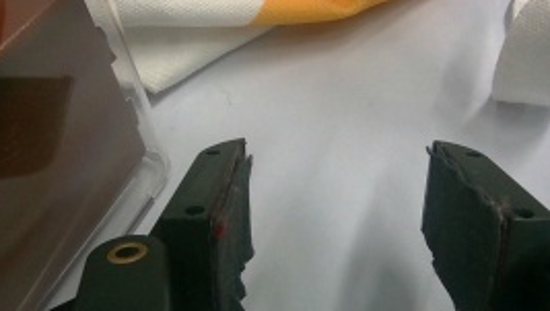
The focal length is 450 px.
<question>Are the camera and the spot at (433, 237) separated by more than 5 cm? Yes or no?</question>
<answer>Yes.</answer>
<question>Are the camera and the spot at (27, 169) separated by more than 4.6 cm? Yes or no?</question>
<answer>Yes.</answer>
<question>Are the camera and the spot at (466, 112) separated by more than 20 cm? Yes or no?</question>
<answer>No.</answer>
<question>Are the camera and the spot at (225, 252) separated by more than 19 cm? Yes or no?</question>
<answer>No.</answer>
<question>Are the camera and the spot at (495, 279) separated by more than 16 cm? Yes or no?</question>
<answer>No.</answer>
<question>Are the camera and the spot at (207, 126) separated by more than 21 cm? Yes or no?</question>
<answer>No.</answer>
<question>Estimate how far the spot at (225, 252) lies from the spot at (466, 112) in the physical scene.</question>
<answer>10.7 cm.</answer>
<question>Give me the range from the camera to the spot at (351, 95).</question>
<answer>15.3 cm.</answer>
